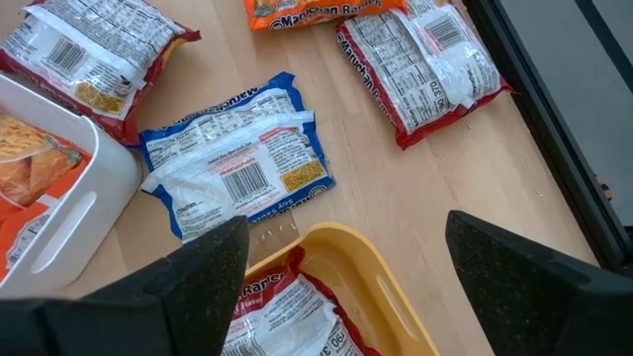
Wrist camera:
Which sideways error, left or right from the camera's view, does the black frame rail at column 554, row 118 have when the gripper is the reference?
right
If a bug swapped left and right in a detector, which object would it wrongly call the right one, the red-and-silver packet at column 282, row 316 or the black frame rail at column 554, row 118?
the red-and-silver packet
